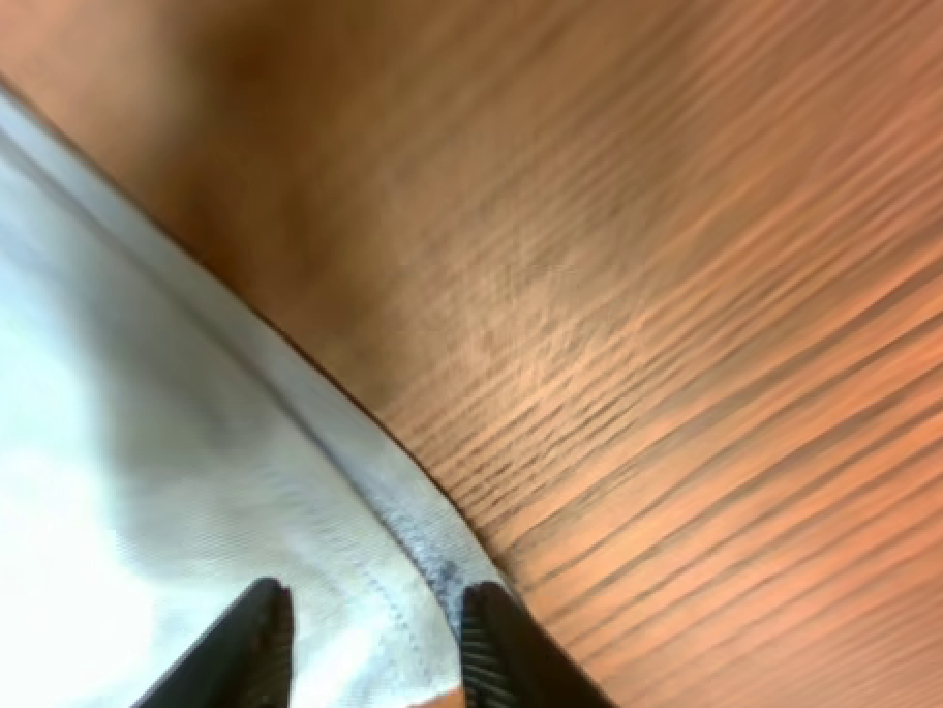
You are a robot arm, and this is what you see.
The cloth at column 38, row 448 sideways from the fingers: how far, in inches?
Estimate: 2.2 inches left.
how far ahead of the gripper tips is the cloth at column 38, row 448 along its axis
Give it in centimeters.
2.2 centimeters along the approach axis.
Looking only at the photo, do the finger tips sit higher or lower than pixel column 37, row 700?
In the photo, the finger tips appear higher than pixel column 37, row 700.
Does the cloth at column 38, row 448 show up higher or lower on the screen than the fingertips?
The cloth at column 38, row 448 is higher in the shot.
